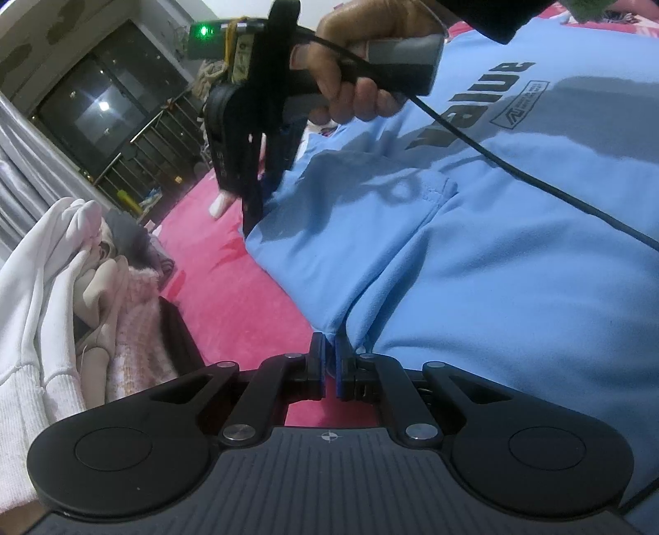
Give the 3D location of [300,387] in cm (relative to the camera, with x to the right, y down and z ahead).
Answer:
(-1.0, 3.8, 9.4)

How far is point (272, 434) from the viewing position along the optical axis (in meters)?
0.060

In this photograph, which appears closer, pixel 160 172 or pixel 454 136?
pixel 454 136

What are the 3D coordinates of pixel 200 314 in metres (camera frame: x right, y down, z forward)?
(-0.115, 0.038, 0.253)

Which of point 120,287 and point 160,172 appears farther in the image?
point 160,172

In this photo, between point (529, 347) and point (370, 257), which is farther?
point (370, 257)

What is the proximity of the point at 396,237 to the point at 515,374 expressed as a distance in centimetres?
9.3

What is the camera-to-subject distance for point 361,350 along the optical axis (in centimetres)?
13.7

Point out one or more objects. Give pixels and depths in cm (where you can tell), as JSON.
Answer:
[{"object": "dark window", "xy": [103, 111]}, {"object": "blue shirt", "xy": [474, 268], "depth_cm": 12.4}]

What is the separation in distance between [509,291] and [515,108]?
5.96 inches

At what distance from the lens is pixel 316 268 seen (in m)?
0.178

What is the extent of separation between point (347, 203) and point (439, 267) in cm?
8.7

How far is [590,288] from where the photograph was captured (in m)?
0.082

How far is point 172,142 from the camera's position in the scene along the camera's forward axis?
2.311 m

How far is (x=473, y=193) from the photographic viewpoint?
0.487 feet

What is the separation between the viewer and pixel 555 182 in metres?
0.118

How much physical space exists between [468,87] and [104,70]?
10.431 ft

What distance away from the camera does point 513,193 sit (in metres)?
0.132
